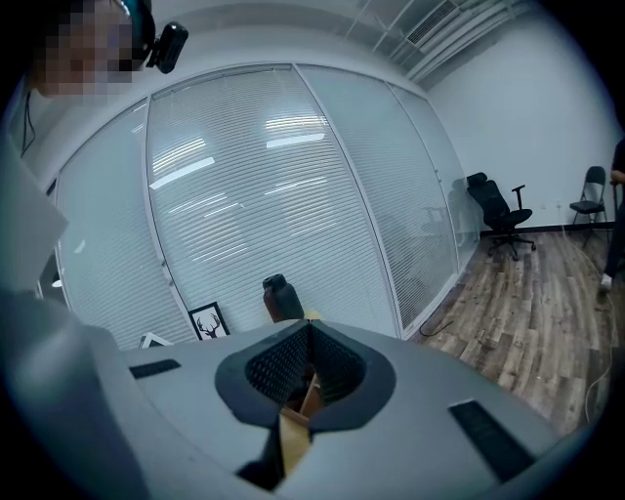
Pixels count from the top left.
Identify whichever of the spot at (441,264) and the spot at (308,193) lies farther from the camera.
The spot at (441,264)
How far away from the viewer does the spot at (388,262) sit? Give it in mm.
847 millimeters
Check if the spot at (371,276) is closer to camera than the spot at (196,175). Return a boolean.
False
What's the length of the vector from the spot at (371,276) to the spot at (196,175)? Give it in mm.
1089 millimeters
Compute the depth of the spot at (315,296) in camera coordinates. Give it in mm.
730 millimeters
